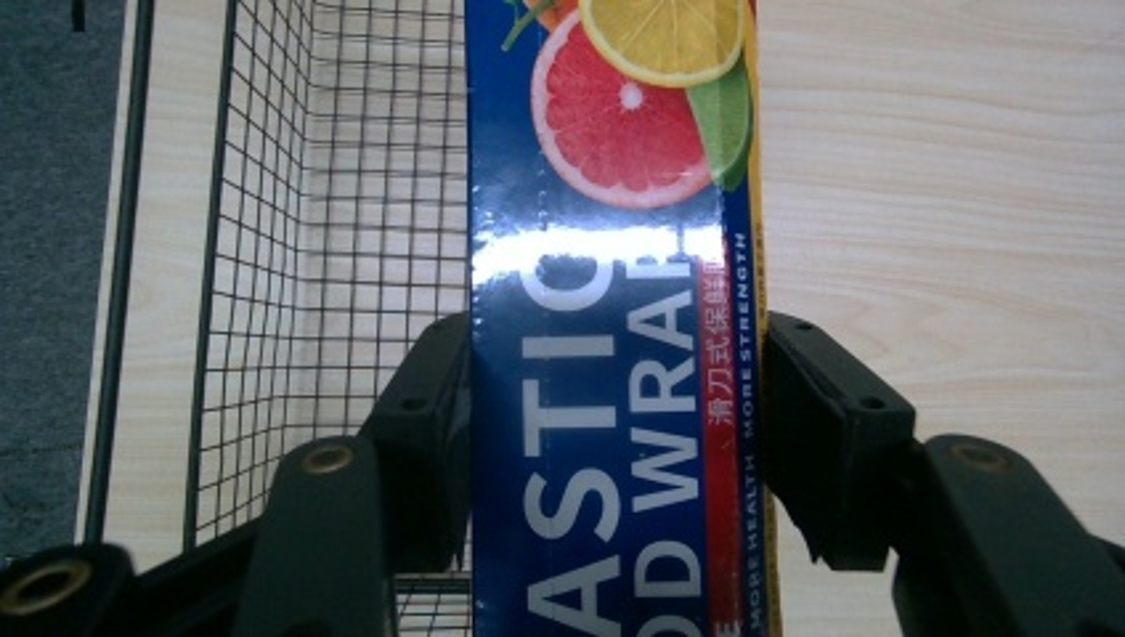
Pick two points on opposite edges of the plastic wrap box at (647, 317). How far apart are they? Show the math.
Physical size ≈ 4.2 cm
Endpoints: (472, 320), (750, 316)
Size in pixels = √((750 − 472)² + (320 − 316)²) = 278 px
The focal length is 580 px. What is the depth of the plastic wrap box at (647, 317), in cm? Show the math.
Distance = focal length × physical size ÷ size in pixels = 580 × 4.2 ÷ 278 = 8.8 cm
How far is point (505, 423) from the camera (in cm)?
8.7
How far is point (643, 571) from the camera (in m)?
0.083
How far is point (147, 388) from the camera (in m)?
0.255
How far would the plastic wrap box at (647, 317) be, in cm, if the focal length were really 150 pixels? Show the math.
Distance = focal length × physical size ÷ size in pixels = 150 × 4.2 ÷ 278 = 2.3 cm
